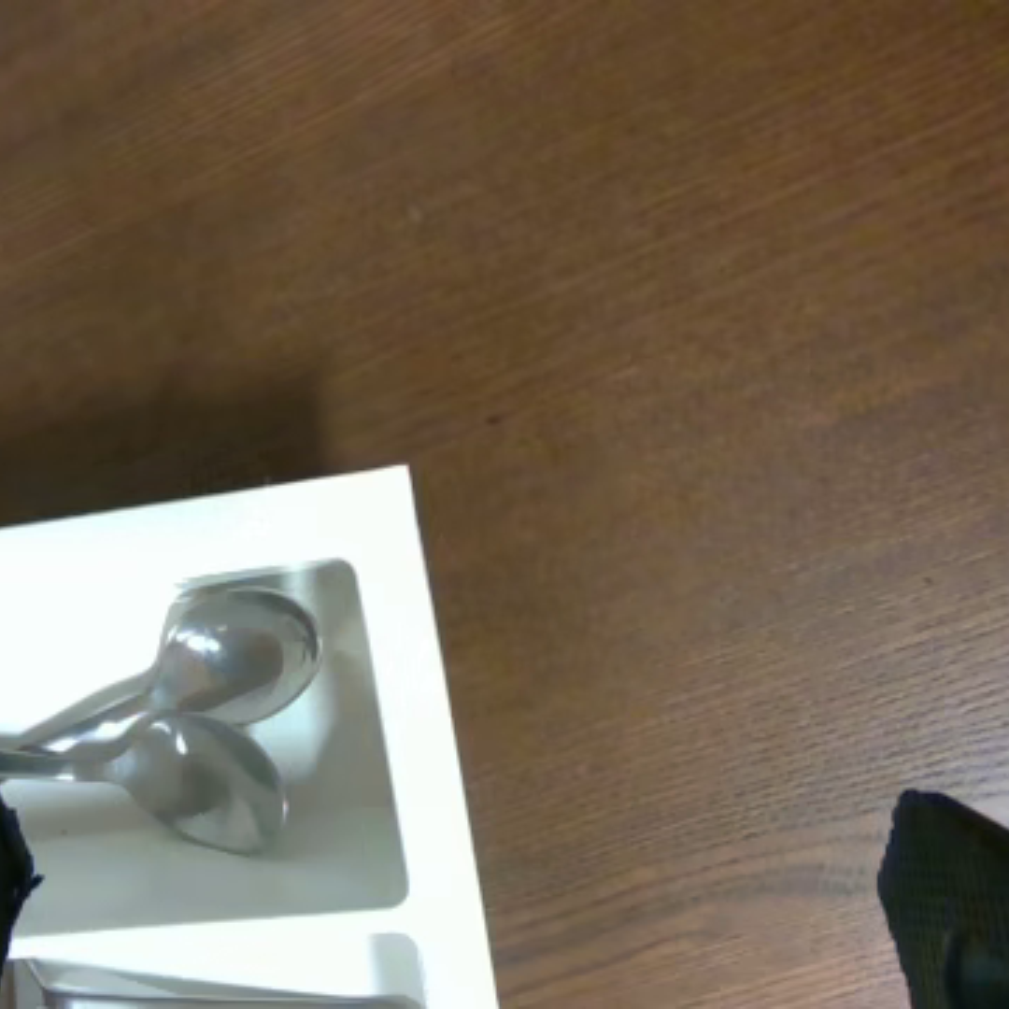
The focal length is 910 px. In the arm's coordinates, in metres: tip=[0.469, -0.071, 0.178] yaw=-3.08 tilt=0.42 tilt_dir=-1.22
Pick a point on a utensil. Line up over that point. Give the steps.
Utensil: at (236, 662)
Spot straight below the gripper: (525, 601)
Offset right in the image ≈ -0.085 m
Offset up in the image ≈ -0.018 m
Image right, in the arm's axes = (cos(yaw), sin(yaw)) = (cos(-3.08), sin(-3.08)) = (-0.998, -0.062)
Image up, in the arm's axes = (-sin(yaw), cos(yaw)) = (0.062, -0.998)
Move = offset right * image right + offset up * image up = -0.085 * (-0.998, -0.062) + (-0.018) * (0.062, -0.998) = (0.084, 0.023) m
Target = tip + move = (0.469, -0.071) + (0.084, 0.023) = (0.553, -0.048) m
Length of the move = sqrt(0.084^2 + 0.023^2) = 0.087 m
Lined up already (within 0.02 m)? 0.087 >= 0.02, so no
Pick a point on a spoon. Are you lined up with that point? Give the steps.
Spoon: at (191, 769)
Spot straight below the gripper: (525, 601)
Offset right in the image ≈ -0.100 m
Offset up in the image ≈ -0.052 m
Image right, in the arm's axes = (cos(yaw), sin(yaw)) = (cos(-3.08), sin(-3.08)) = (-0.998, -0.062)
Image up, in the arm's axes = (-sin(yaw), cos(yaw)) = (0.062, -0.998)
Move = offset right * image right + offset up * image up = -0.100 * (-0.998, -0.062) + (-0.052) * (0.062, -0.998) = (0.097, 0.058) m
Target = tip + move = (0.469, -0.071) + (0.097, 0.058) = (0.566, -0.013) m
Length of the move = sqrt(0.097^2 + 0.058^2) = 0.113 m
Lined up (within 0.02 m)? 0.113 >= 0.02, so no
